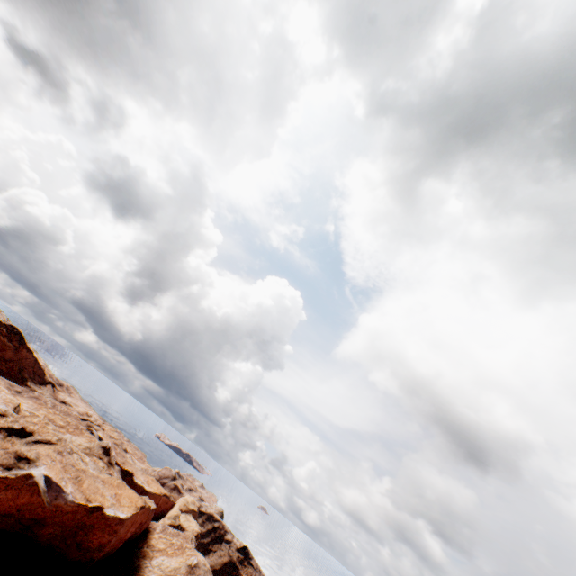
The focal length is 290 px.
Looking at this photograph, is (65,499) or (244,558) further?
(244,558)

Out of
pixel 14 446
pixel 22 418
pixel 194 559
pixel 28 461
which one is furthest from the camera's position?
pixel 194 559

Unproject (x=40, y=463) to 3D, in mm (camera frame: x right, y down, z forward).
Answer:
(-28734, 20390, 33375)

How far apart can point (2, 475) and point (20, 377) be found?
4705 cm

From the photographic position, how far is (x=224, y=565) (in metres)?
72.0

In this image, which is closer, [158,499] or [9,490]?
[9,490]

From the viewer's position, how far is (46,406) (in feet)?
186

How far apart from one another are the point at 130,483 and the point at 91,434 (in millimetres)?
14685

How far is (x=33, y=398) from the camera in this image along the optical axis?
55.4 meters

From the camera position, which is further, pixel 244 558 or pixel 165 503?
pixel 244 558

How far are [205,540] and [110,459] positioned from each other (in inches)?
1596

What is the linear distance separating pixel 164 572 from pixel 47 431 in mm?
30531

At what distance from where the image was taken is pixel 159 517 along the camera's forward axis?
68.9 metres

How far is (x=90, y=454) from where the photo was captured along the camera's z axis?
176 ft

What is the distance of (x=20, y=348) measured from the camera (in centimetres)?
6481

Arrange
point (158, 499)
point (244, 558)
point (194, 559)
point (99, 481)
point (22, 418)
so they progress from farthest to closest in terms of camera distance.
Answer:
point (244, 558) > point (158, 499) > point (194, 559) > point (99, 481) > point (22, 418)

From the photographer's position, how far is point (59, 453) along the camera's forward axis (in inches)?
1588

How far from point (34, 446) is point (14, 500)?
11.4 m

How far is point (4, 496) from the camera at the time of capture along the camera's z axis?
93.6 ft

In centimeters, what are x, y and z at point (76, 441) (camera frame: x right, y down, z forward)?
(-4003, 2910, 5462)

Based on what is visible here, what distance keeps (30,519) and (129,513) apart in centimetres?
1224

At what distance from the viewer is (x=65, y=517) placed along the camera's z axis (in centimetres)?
3397

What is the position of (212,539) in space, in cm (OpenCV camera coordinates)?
(-1996, 6682, 7650)
